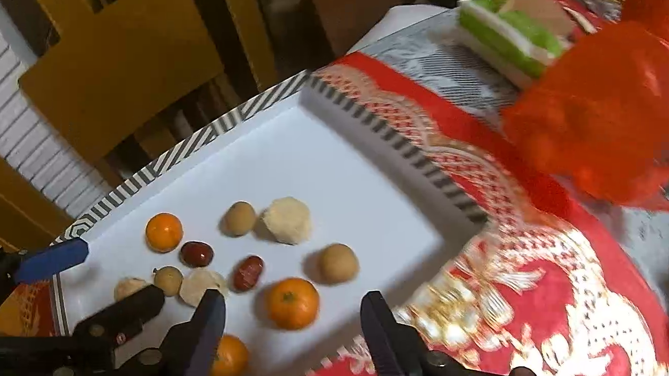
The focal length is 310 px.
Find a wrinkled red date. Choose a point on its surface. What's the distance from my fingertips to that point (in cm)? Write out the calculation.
Where the fingertips would meet: pixel (293, 300), depth: about 12.9 cm
Wrinkled red date: pixel (249, 269), depth: about 21.4 cm
Ahead = object depth - fingertip depth = 21.4 - 12.9 = 8.5 cm
Right of the fingertips: about -3.0 cm
Down from the fingertips: about 0.2 cm
Straight-line distance = sqrt(ahead^2 + right^2 + down^2) = sqrt(8.5^2 + (-3.0)^2 + 0.2^2) = 9.0 cm
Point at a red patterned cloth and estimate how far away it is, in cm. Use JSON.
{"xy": [542, 292], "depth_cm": 17.0}
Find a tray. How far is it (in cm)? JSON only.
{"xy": [303, 141], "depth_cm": 28.4}
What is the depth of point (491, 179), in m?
0.224
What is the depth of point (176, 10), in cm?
49.2
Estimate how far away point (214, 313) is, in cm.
10.5
